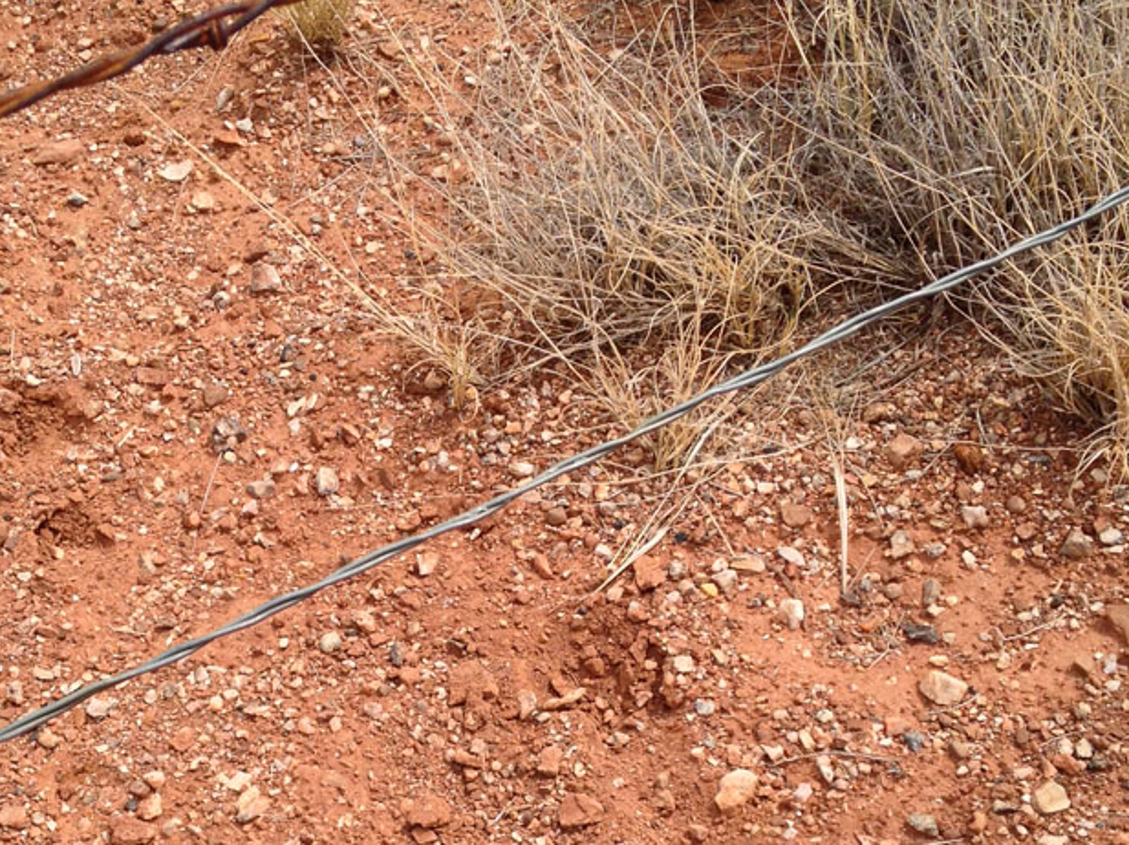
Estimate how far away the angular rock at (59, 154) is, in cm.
342.0
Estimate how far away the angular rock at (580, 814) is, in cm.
231.6
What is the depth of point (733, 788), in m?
2.30
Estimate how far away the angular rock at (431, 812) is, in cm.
234.6
